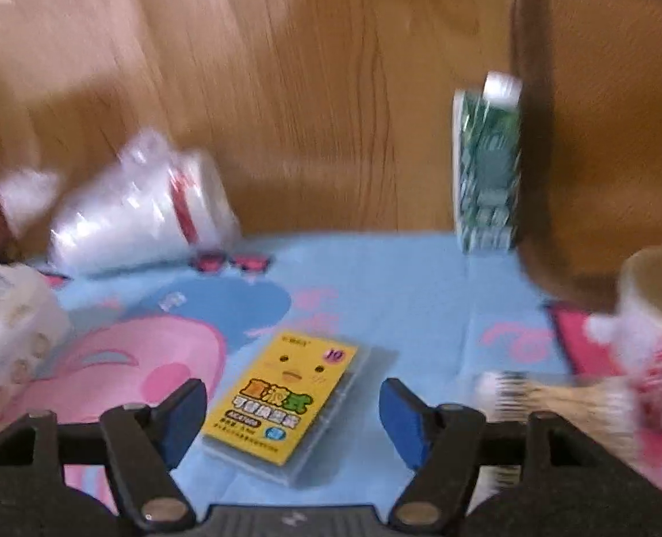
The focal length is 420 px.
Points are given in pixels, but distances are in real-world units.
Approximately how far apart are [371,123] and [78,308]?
30.0 centimetres

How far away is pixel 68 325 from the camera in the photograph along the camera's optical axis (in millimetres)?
274

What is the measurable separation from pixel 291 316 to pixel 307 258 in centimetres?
7.9

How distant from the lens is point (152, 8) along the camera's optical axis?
34.3 centimetres

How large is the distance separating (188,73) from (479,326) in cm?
34.8

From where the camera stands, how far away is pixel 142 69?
0.38 meters

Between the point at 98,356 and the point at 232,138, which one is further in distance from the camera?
the point at 232,138

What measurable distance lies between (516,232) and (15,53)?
0.60 metres

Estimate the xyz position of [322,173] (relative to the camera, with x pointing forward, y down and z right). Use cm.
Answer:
(40.2, -9.0, -0.7)

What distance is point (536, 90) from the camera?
0.992ft

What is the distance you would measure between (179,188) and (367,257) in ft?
0.52

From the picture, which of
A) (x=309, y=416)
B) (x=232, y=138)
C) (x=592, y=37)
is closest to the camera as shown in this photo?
(x=309, y=416)

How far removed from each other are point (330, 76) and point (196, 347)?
10.09 inches

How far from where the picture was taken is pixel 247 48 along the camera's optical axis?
35.2 centimetres

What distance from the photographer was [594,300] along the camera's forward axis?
9.04 inches

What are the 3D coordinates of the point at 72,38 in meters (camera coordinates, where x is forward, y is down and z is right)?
(0.371, -0.269, -0.286)

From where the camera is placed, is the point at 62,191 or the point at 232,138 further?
the point at 62,191

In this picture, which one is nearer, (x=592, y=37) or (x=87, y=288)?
(x=592, y=37)

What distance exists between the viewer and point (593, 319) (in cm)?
21.8

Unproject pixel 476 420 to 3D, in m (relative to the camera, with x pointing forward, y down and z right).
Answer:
(0.087, 0.033, 0.033)

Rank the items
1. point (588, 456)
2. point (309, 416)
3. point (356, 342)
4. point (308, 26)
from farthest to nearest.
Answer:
point (308, 26)
point (356, 342)
point (309, 416)
point (588, 456)

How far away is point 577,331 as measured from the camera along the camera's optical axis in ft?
0.70

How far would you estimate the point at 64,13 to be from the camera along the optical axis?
1.162 feet
